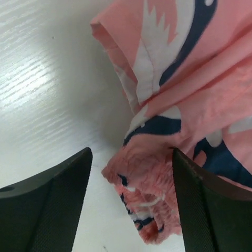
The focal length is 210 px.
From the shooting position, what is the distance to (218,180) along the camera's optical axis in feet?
0.284

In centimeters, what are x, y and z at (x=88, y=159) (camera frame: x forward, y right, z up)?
(14.1, -2.5, -2.2)

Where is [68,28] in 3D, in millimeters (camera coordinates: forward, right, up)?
(140, -38, 65)

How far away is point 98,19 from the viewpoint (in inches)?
4.45

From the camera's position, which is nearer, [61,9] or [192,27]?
[192,27]

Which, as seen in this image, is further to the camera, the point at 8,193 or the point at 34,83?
the point at 34,83

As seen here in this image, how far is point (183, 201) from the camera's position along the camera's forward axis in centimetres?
10.5

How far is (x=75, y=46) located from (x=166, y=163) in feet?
0.340

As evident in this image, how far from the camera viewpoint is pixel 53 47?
14.4cm

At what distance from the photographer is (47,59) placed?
0.480 ft

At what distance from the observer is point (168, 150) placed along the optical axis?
139mm

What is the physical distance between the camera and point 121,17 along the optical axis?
11.1cm

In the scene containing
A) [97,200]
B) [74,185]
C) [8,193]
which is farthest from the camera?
[97,200]

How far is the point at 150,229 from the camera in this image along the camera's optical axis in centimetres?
19.8

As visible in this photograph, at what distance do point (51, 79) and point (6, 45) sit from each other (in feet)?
0.110

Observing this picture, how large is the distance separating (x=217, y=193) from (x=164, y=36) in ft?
0.283

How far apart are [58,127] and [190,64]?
0.364 ft
